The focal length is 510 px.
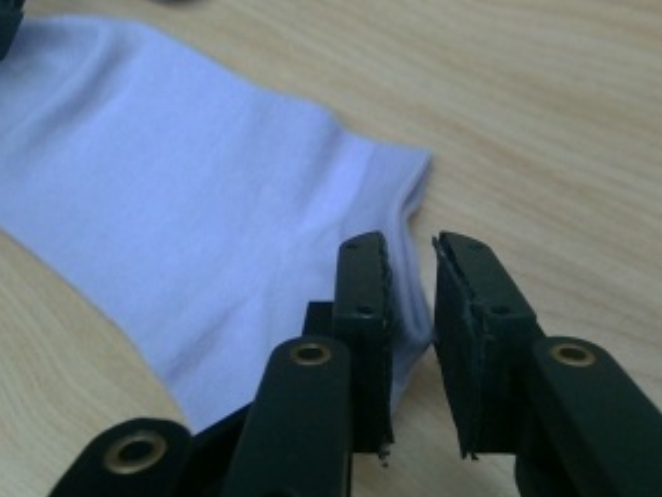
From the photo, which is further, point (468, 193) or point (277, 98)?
point (277, 98)

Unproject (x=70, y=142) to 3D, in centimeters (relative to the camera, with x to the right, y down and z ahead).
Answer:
(-8.3, -3.4, 16.7)

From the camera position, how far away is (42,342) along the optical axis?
142mm

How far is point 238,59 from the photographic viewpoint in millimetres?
173

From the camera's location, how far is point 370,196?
127 mm

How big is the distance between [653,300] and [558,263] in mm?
24

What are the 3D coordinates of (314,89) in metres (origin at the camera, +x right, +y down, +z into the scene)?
(-0.005, -0.051, 0.162)

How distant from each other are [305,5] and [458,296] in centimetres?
13.9

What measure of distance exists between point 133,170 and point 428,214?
0.292 ft

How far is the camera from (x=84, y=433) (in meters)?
0.130

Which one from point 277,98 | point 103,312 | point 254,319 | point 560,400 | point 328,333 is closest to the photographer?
point 560,400

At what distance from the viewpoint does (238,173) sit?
144 mm

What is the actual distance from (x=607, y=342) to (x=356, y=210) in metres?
0.068

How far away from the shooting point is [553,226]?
0.428 ft

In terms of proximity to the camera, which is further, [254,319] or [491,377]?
[254,319]

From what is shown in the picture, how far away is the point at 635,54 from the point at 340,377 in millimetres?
146

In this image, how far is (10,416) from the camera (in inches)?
5.32

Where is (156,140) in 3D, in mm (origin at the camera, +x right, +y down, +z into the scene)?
(-54, -34, 161)

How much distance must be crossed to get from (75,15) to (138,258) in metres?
0.108

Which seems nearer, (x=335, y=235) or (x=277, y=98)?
(x=335, y=235)

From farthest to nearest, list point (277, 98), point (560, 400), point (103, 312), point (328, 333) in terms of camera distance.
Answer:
point (277, 98) > point (103, 312) > point (328, 333) > point (560, 400)

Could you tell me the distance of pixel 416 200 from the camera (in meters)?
0.134

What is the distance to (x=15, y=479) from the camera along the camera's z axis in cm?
12.8
